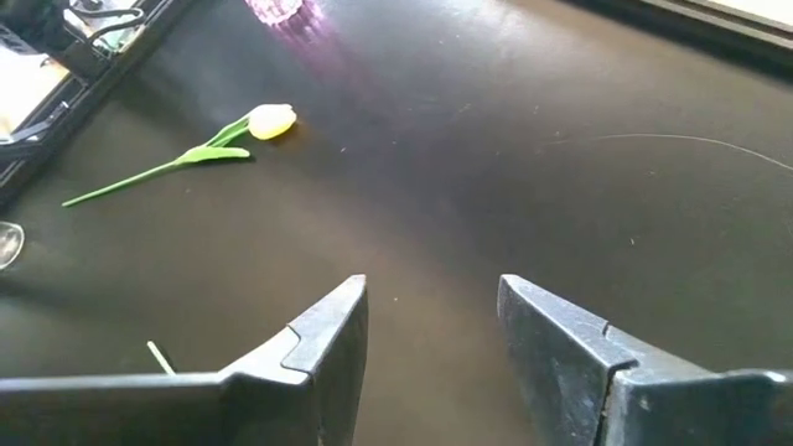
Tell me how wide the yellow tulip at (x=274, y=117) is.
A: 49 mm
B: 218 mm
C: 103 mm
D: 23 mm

A

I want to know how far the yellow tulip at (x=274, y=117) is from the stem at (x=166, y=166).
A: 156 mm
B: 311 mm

A

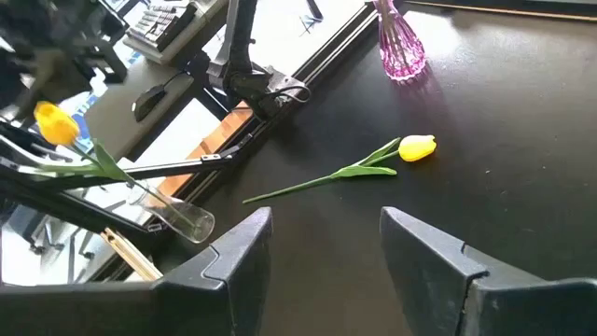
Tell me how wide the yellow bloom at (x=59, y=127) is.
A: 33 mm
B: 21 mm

A

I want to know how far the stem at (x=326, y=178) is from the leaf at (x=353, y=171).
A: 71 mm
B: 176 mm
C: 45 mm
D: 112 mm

C

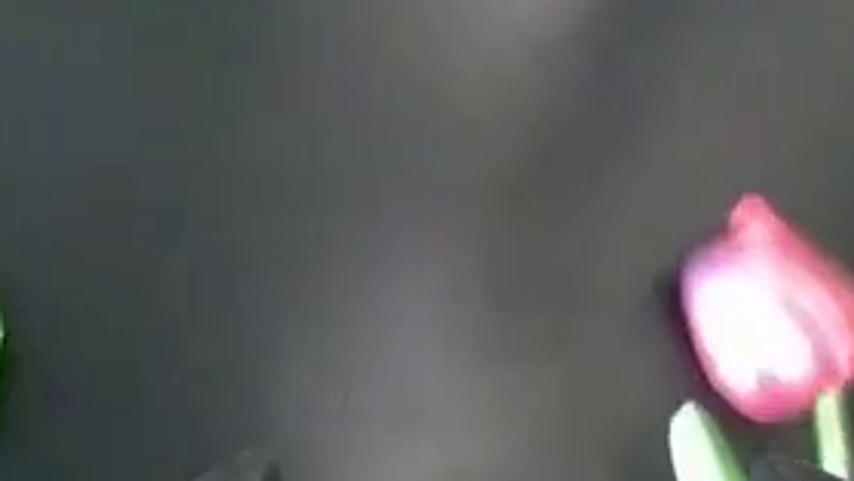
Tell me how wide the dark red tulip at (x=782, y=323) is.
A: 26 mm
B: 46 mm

B

